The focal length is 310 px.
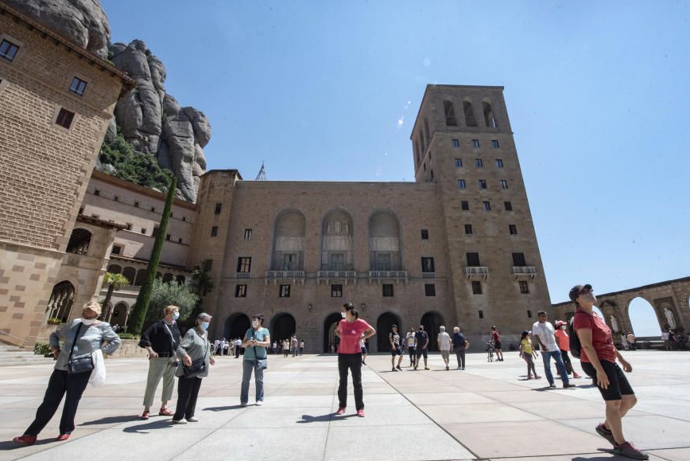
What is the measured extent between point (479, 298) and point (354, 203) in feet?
51.0

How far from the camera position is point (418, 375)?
10.9 metres

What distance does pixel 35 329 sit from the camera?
1632 cm

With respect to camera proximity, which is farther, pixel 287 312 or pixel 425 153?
pixel 425 153

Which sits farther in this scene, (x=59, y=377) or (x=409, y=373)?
(x=409, y=373)

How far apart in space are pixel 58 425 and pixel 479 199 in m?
34.2

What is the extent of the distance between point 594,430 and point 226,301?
30691 mm

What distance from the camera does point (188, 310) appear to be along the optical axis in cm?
2807

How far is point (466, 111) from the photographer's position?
4077 cm

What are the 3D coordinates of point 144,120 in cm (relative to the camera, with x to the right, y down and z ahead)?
(-3661, -2026, 5872)

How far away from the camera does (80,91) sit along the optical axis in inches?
761

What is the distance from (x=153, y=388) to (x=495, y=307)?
30018 mm

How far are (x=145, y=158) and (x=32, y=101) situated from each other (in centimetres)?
4157

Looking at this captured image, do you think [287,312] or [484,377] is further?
[287,312]

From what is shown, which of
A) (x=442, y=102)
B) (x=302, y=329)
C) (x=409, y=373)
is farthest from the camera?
(x=442, y=102)

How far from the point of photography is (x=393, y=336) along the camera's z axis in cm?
1409

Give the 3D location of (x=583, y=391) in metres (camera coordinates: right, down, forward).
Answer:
(5.18, 3.47, 6.74)

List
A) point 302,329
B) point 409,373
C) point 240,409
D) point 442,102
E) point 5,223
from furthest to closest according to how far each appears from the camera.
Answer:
point 442,102 > point 302,329 > point 5,223 > point 409,373 > point 240,409

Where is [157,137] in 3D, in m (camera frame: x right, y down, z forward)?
(-34.41, -17.33, 59.20)

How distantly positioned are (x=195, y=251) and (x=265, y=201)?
8.64 meters

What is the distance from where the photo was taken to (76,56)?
19395 mm

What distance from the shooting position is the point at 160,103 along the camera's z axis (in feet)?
203

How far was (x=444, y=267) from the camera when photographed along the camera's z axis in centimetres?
3139
